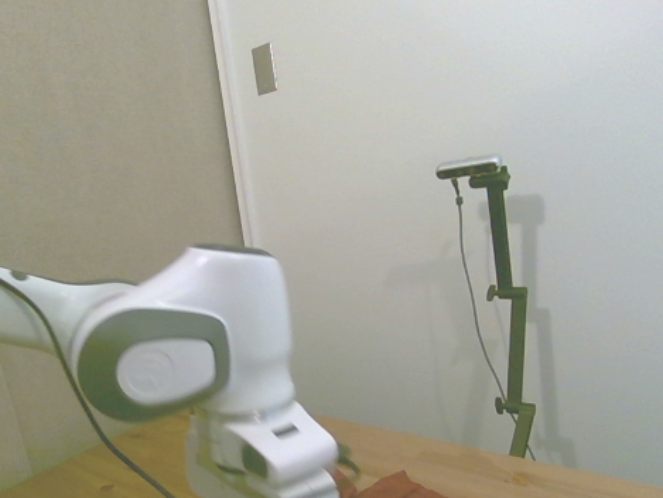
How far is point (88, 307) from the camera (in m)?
0.448
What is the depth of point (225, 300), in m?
0.413
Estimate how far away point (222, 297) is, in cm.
41.2
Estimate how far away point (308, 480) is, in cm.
41.7
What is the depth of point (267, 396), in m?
0.440
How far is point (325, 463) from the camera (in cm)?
42.5
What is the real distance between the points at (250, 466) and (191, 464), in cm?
14.5
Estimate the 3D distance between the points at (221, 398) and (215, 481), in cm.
14.0
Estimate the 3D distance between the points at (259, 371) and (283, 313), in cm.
4.9
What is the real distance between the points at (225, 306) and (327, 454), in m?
0.139
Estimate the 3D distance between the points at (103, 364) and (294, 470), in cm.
15.6
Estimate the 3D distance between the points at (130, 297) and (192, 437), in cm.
18.6
